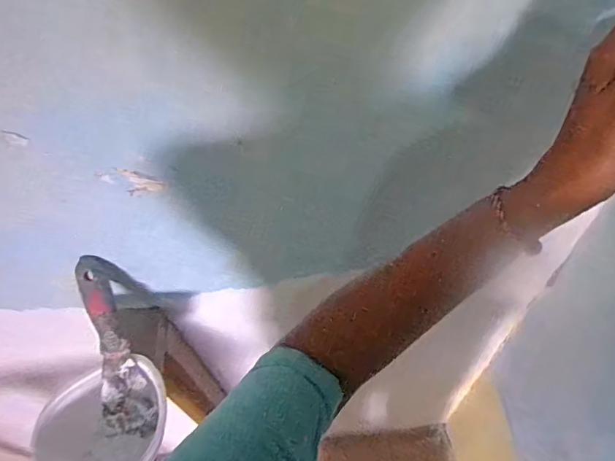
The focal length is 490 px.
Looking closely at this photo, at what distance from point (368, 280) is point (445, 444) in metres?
1.124

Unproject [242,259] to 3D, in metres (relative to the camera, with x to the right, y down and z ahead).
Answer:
(-0.075, 0.033, 0.566)

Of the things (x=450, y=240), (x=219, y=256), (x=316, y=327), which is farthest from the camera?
(x=219, y=256)

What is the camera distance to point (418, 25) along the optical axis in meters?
0.348

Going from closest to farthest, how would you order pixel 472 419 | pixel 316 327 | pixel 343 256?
pixel 316 327 < pixel 343 256 < pixel 472 419

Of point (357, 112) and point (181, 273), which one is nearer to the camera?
point (357, 112)

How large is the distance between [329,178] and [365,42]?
0.125 m

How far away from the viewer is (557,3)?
0.331 m

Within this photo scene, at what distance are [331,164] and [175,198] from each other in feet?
0.526

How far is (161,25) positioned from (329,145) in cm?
16.0

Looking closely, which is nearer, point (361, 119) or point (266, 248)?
point (361, 119)

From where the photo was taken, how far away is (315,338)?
1.165 ft

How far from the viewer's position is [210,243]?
1.806ft

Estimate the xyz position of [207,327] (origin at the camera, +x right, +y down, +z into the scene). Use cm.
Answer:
(-14.4, 14.0, 70.9)

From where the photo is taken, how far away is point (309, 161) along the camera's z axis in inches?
17.10

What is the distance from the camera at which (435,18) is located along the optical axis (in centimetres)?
34.3

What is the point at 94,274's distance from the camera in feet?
1.823

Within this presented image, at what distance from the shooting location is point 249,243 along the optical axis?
1.762ft

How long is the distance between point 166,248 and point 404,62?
0.340 metres

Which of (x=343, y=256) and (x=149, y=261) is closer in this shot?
(x=343, y=256)

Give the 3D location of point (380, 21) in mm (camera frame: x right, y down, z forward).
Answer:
(51, -146, 346)

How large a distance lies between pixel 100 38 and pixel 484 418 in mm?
1269

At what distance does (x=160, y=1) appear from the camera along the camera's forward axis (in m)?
0.317
